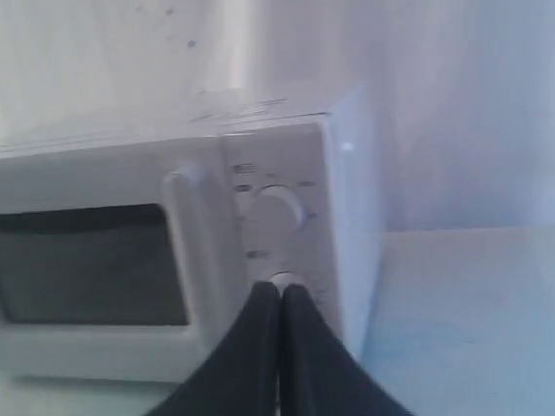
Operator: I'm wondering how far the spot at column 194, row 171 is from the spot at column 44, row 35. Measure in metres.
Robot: 0.674 metres
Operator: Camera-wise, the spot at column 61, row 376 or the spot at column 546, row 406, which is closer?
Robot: the spot at column 546, row 406
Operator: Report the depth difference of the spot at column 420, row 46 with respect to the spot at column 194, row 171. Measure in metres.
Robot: 0.320 metres
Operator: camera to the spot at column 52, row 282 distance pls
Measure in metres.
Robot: 0.493 metres
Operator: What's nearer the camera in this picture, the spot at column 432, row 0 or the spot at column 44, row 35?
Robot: the spot at column 432, row 0
